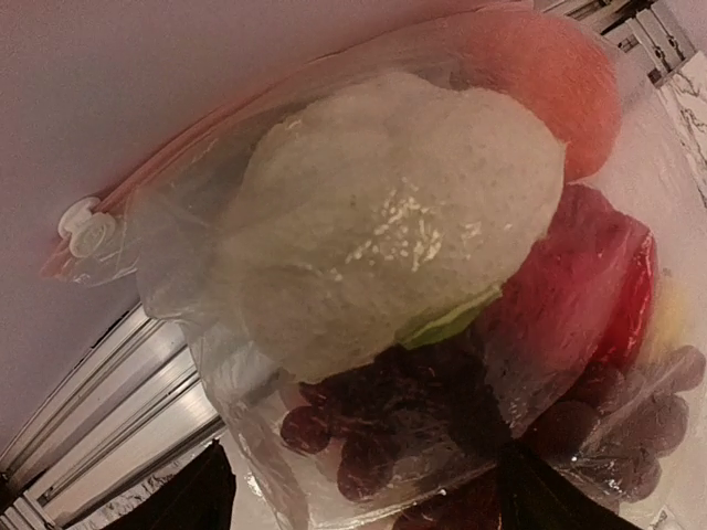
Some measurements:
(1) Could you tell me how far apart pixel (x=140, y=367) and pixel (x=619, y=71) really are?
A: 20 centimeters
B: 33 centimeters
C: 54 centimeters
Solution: B
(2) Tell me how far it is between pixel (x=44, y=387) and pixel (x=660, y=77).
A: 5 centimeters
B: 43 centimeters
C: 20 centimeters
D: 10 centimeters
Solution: B
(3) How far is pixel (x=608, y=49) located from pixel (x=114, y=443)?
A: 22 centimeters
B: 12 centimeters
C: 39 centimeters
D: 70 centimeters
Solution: C
